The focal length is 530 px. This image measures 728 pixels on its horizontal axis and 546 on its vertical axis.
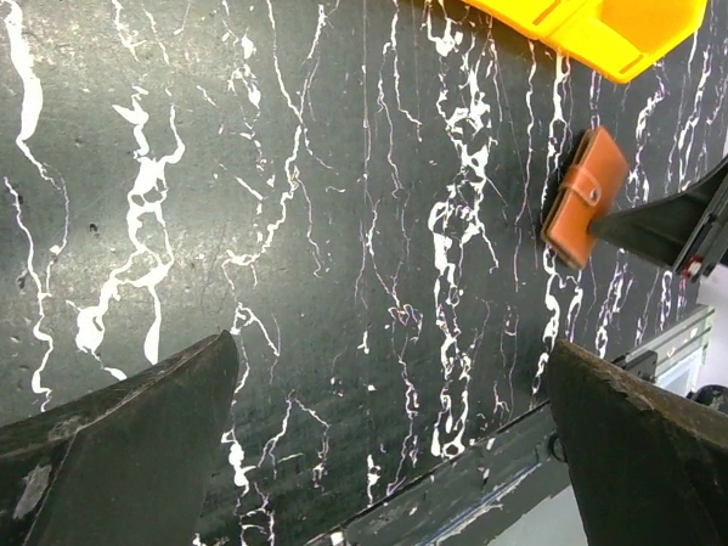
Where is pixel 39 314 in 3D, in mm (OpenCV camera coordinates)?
(-134, 17, 224)

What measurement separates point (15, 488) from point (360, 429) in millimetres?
304

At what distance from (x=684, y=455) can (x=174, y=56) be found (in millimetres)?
238

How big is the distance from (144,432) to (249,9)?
21.4 cm

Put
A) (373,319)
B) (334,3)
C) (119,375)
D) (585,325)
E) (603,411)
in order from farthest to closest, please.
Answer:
(585,325), (373,319), (334,3), (119,375), (603,411)

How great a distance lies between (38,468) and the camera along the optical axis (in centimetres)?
7.0

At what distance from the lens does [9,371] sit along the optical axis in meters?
0.222

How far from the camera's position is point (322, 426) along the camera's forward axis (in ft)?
1.097

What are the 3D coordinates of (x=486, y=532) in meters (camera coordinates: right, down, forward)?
(0.118, 0.248, 0.492)

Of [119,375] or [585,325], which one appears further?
[585,325]

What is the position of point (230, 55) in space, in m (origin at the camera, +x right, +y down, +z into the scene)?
(-0.061, -0.101, 0.247)

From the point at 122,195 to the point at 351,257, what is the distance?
0.132m

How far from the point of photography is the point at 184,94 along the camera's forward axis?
0.784 ft

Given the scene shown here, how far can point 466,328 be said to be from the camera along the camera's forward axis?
403 millimetres

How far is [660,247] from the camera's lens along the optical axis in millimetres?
409

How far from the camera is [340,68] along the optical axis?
0.284 meters

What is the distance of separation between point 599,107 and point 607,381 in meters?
0.417

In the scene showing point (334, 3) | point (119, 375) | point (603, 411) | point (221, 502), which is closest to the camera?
point (603, 411)

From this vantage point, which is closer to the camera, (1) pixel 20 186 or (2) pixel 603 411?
(2) pixel 603 411

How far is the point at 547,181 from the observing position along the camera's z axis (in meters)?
0.426

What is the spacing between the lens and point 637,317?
0.603 m

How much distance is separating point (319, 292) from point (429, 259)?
91 millimetres

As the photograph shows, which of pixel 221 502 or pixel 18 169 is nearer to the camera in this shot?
pixel 18 169
